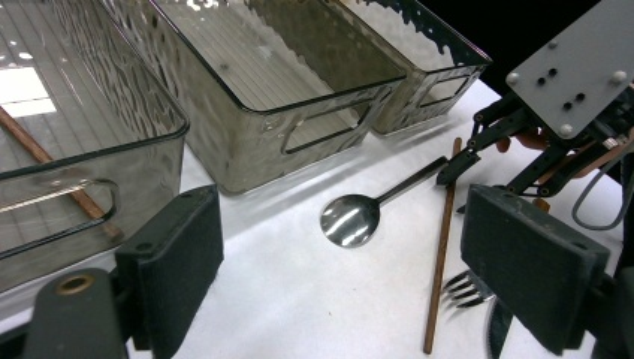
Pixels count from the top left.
what depth is the surface at (355, 135) at
Use mm.
Answer:
Roughly 277 mm
What depth would a depth sensor at the camera report for the surface at (402, 256)? Use mm.
Answer:
Roughly 239 mm
Give me the range from the camera to the surface at (183, 84). Use mm.
Answer:
Roughly 203 mm
Tell me how far into the scene the surface at (367, 295) sits, measured from the camera. Use mm.
Answer:
Roughly 209 mm
Not the pixel distance, the real one: how far is the surface at (355, 135) from the surface at (402, 256)? Use mm.
Answer:
Roughly 106 mm
depth of the surface at (426, 187)
Use mm.
Answer:
Roughly 301 mm
Give the depth of the surface at (613, 150) relative to the camera. Use mm.
Answer:
Roughly 216 mm
What's the straight distance from the surface at (299, 337) over to the surface at (426, 187)? Use mm.
Answer:
Roughly 184 mm
